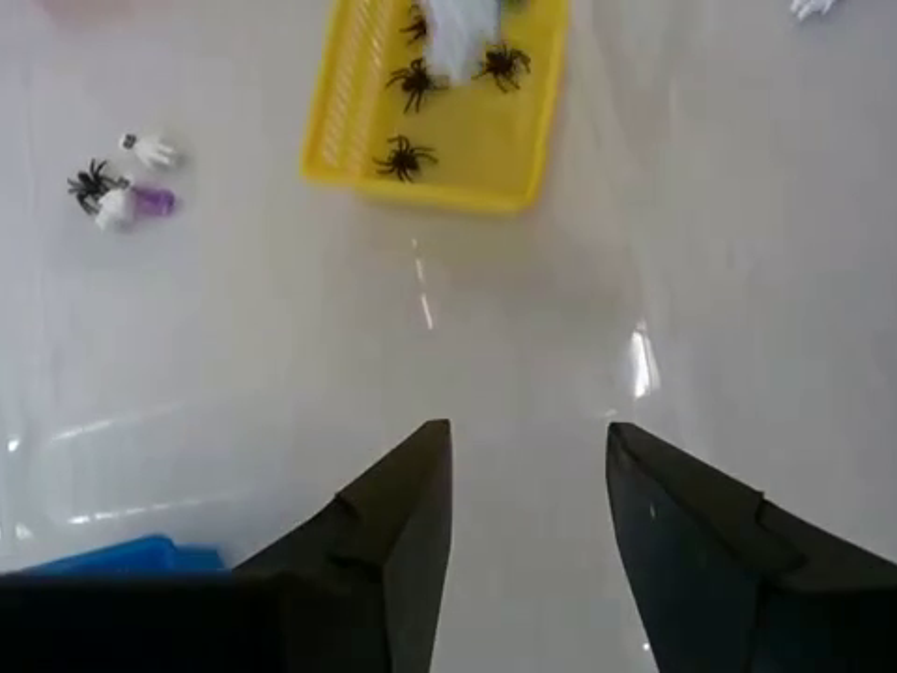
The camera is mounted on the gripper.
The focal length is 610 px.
[request] To put the small black spider at (94, 184) where the yellow basket at (481, 124) is, should it go right or left in the photo?
A: right
B: left
[reply] A
[request] Keeping the camera still, which direction would the blue basket at (148, 554) have to move to be centred left-to-right in the image? Select left or right.
A: right
B: left
[reply] A
[request] If the black toy spider at (402, 165) were slid to the blue basket at (148, 554), which way would it move in the image, down or up?
A: up
B: down
[reply] B
[request] Getting the blue basket at (148, 554) to the black toy spider at (402, 165) means moving it which way on screen, right or left?
A: left
B: right
[reply] B
[request] Gripper should approach the yellow basket at (481, 124). Up or down in the image?
A: up
B: down
[reply] A
